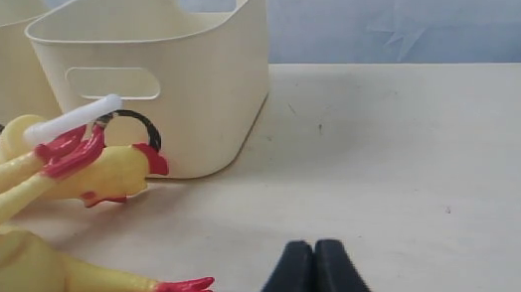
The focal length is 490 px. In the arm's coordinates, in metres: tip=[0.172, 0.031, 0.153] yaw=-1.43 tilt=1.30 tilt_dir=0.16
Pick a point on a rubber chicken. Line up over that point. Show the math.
Rubber chicken: pixel (40, 279)
Spot straight below the gripper: below the image
Gap right in the image ~ -0.174 m
Gap up in the image ~ 0.124 m
Image right, in the arm's axes = (cos(yaw), sin(yaw)) = (cos(-1.43), sin(-1.43)) = (0.140, -0.990)
Image up, in the arm's axes = (-sin(yaw), cos(yaw)) = (0.990, 0.140)
Move = gap right * image right + gap up * image up = -0.174 * (0.140, -0.990) + 0.124 * (0.990, 0.140) = (0.098, 0.190) m
Target = tip + move = (0.172, 0.031) + (0.098, 0.190) = (0.270, 0.221) m
Length of the move = sqrt(0.098**2 + 0.190**2) = 0.214 m
Lined up to begin with (within 0.02 m)? 0.214 >= 0.02, so no
